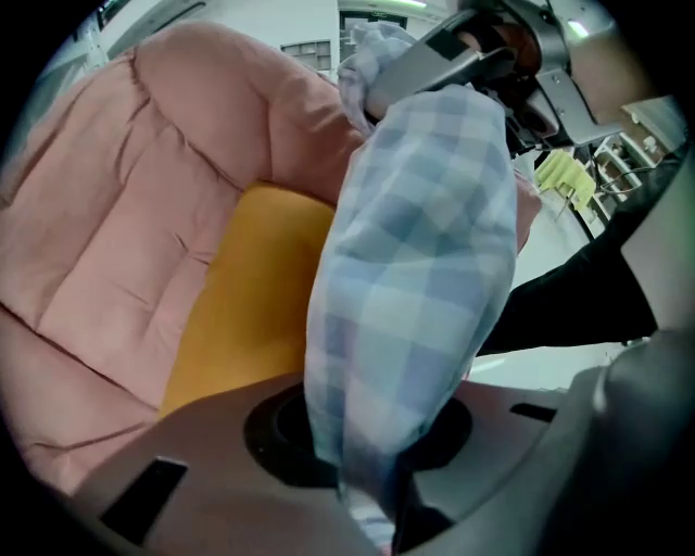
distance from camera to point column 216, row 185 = 6.9 inches
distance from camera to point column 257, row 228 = 5.6 inches
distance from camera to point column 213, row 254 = 7.6 inches
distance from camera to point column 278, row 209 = 6.0 inches
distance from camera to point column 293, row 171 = 7.5 inches
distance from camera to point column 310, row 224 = 6.2 inches
